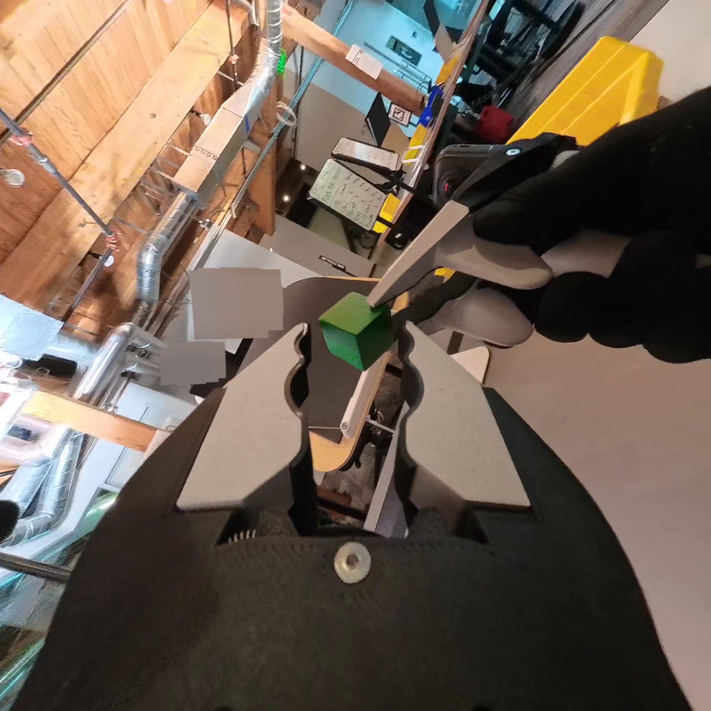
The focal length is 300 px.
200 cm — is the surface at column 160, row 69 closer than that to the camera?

No

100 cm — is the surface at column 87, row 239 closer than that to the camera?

No

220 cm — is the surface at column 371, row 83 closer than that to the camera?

No

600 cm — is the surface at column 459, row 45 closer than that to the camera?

Yes

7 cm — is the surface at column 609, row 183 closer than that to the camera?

No

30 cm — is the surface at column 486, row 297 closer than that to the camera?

Yes

